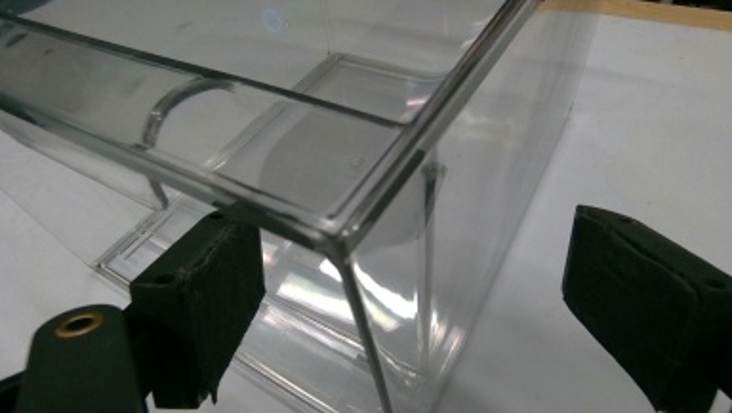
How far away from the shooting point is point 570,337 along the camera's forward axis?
140mm

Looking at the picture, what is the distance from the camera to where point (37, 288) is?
0.602ft

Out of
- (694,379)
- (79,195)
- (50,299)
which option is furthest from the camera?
(79,195)

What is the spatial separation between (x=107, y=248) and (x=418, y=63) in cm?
20.7

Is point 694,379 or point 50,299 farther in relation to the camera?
point 50,299

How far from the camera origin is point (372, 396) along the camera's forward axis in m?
0.135

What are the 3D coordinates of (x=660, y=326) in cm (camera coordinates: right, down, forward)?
(5.0, 2.1, 6.8)

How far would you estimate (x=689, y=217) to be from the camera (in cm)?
16.6

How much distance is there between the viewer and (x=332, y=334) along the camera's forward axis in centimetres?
15.2

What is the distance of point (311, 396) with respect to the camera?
13.8 centimetres

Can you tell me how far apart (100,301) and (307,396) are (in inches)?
3.97

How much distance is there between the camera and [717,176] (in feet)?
0.587

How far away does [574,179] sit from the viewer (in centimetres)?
18.7

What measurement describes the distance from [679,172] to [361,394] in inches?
6.72

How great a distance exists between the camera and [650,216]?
169mm

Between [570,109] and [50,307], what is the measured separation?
26.3cm

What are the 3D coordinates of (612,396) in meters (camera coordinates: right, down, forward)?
(0.078, 0.060, 0.126)

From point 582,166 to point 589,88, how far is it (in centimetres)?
6.6

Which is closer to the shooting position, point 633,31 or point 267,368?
point 267,368

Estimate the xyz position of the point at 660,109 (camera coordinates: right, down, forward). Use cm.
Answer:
(15.5, -5.1, 21.3)

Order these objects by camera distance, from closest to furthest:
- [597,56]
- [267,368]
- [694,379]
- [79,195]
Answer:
1. [694,379]
2. [267,368]
3. [79,195]
4. [597,56]

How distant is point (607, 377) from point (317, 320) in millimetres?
101

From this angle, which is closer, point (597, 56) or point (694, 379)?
point (694, 379)
